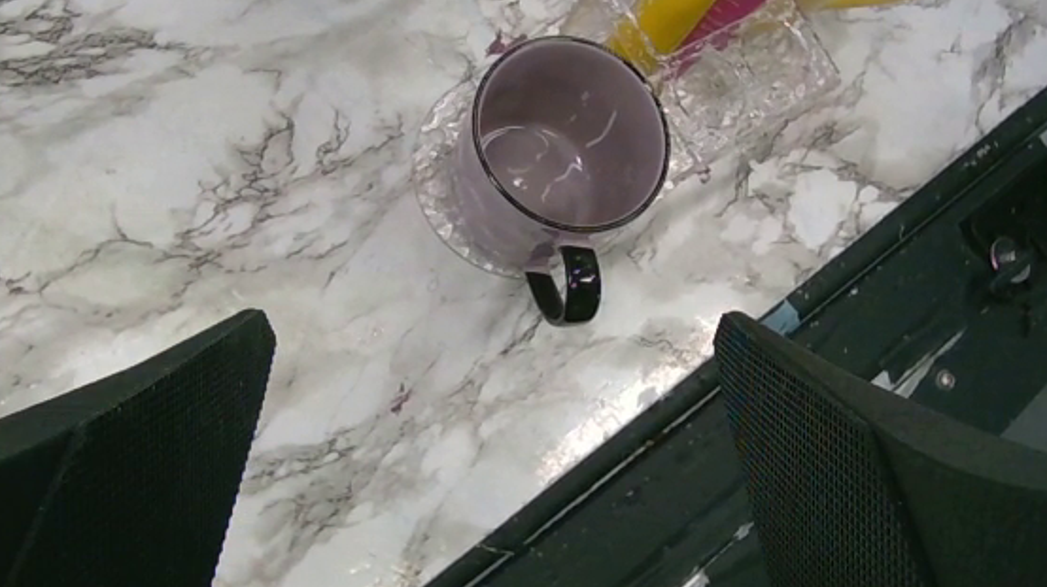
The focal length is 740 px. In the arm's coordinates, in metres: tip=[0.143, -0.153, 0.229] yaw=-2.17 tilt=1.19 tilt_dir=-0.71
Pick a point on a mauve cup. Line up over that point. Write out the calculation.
Mauve cup: pixel (564, 151)
Going straight down, the gripper lands at: (390, 405)
Offset right in the picture ≈ 0.083 m
Offset up in the picture ≈ 0.130 m
Picture right, in the arm's axes = (cos(yaw), sin(yaw)) = (cos(-2.17), sin(-2.17)) = (-0.564, -0.826)
Picture up, in the arm's axes = (-sin(yaw), cos(yaw)) = (0.826, -0.564)
Move = offset right * picture right + offset up * picture up = 0.083 * (-0.564, -0.826) + 0.130 * (0.826, -0.564) = (0.061, -0.142) m
New position = tip + move = (0.143, -0.153) + (0.061, -0.142) = (0.204, -0.295) m
Distance to move = sqrt(0.061^2 + (-0.142)^2) = 0.155 m
Lined up to begin with (within 0.02 m)? 0.155 >= 0.02, so no
